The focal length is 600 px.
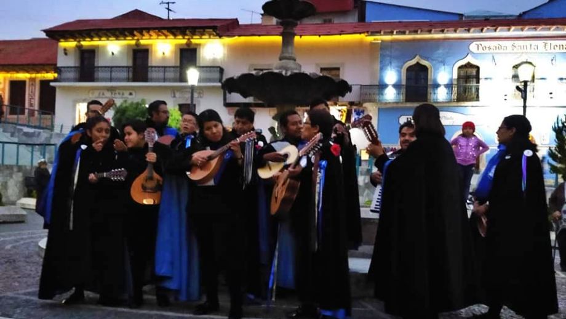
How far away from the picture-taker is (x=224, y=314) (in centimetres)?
568

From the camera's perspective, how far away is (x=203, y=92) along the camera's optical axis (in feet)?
123

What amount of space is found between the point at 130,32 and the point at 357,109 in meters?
15.1

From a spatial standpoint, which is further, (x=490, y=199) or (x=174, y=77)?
(x=174, y=77)

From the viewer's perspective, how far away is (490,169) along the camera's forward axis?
5984 mm

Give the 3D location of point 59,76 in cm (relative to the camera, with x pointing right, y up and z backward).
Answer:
(-1457, 539, -3909)

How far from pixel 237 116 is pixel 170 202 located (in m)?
1.15

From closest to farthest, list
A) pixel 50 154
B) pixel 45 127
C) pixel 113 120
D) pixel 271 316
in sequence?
pixel 271 316, pixel 50 154, pixel 113 120, pixel 45 127

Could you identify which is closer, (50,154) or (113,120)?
(50,154)

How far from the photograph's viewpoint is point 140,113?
1128 inches

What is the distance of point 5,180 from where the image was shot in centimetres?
2080

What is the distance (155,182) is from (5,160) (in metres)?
17.6

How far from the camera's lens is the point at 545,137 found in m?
32.8

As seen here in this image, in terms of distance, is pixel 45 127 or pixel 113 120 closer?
pixel 113 120

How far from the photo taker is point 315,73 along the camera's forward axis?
10.4 m

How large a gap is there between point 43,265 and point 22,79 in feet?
133

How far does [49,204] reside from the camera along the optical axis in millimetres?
6090

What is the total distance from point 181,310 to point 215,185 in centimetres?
134

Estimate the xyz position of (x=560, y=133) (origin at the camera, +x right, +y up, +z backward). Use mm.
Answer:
(7754, 713, -16750)

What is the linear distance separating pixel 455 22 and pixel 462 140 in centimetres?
2606

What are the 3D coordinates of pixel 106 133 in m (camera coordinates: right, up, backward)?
(-1.77, 0.26, -6.04)

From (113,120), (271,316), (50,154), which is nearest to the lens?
(271,316)

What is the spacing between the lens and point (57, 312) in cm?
571
